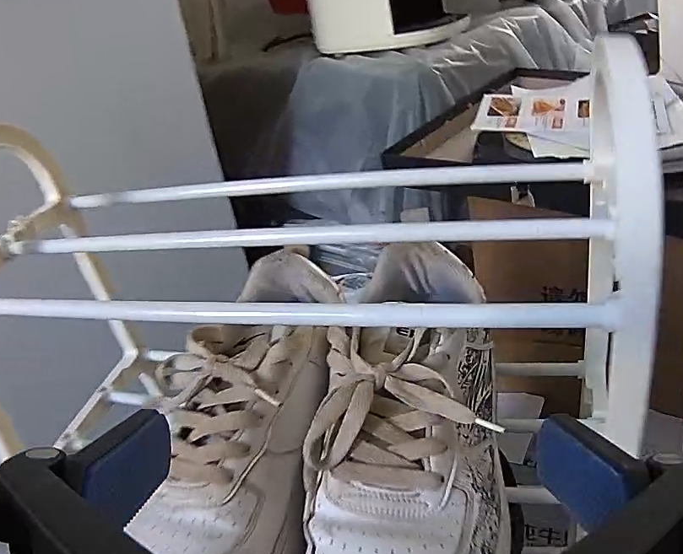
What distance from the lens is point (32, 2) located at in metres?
0.53

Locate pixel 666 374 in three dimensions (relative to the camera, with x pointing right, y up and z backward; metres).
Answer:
(0.398, -0.121, -0.690)

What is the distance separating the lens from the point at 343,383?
32.5 cm

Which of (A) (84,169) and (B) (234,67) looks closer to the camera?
(A) (84,169)

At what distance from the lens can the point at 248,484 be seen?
32.4cm

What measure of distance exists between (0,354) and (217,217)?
0.32 metres

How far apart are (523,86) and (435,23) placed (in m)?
0.15

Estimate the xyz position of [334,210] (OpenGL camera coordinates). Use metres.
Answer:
(-0.010, 0.093, -0.868)

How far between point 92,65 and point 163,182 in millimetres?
165

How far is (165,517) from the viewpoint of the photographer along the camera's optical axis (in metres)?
0.31

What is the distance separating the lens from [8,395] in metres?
0.61

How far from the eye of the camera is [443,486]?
302 mm

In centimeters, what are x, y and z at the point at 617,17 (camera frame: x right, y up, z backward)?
(58.0, 55.0, -114.9)

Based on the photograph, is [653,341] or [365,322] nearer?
[653,341]

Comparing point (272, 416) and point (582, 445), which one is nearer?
point (582, 445)

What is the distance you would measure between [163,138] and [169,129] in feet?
0.04

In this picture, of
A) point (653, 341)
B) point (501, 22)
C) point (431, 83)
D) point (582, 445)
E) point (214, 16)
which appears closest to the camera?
point (582, 445)

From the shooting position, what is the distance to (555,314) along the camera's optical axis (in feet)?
0.77

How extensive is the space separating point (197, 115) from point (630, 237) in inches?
23.81

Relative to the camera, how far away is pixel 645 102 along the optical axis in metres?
0.21

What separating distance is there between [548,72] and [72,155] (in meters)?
0.64

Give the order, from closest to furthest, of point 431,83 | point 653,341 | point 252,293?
point 653,341, point 252,293, point 431,83

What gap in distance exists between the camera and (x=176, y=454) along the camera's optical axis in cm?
34.0
